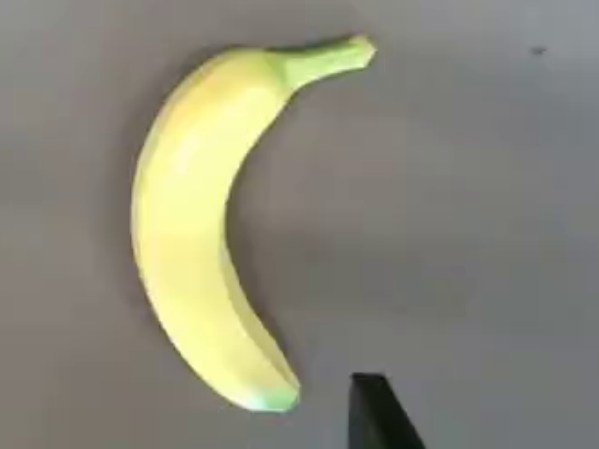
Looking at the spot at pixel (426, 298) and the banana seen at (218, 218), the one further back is the spot at pixel (426, 298).
